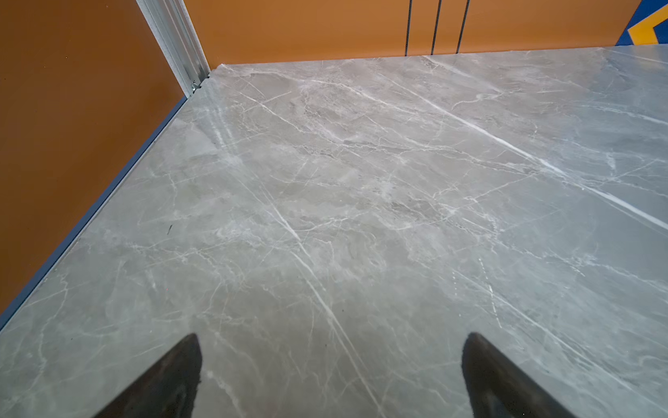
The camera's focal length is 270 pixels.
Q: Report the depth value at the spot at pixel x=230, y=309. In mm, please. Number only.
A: 179
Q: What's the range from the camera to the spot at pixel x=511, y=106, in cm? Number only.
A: 28.5
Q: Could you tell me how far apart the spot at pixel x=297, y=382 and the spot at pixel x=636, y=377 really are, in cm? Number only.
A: 17.1
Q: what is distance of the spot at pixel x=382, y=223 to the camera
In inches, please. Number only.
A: 8.2
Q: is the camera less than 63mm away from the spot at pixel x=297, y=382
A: No.
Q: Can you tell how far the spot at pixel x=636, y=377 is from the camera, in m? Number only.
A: 0.137
